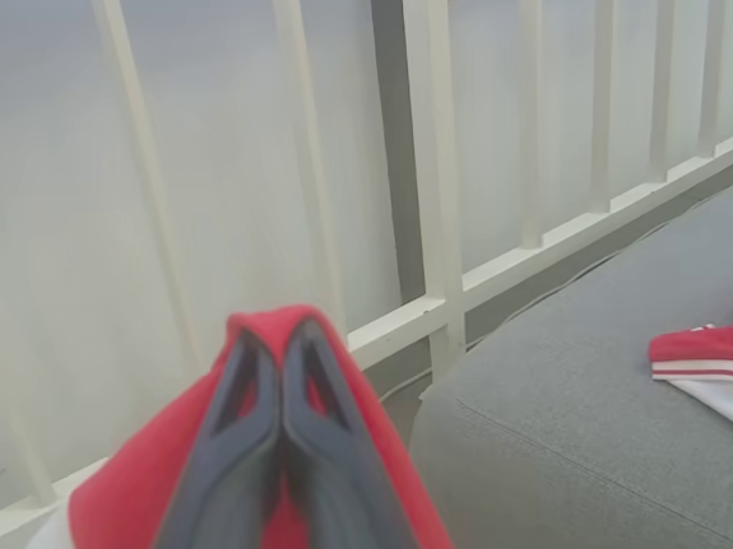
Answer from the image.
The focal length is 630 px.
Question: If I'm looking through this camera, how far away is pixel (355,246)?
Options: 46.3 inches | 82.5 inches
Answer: 46.3 inches

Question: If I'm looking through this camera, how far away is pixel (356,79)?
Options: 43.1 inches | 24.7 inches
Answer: 43.1 inches

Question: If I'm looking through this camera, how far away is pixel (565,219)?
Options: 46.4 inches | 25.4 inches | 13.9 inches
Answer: 46.4 inches

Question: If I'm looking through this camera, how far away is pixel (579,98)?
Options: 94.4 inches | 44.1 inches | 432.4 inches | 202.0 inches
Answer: 44.1 inches

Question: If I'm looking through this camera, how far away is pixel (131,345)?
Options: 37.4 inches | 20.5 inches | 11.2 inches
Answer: 37.4 inches

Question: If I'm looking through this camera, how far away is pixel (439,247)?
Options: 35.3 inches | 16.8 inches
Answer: 35.3 inches

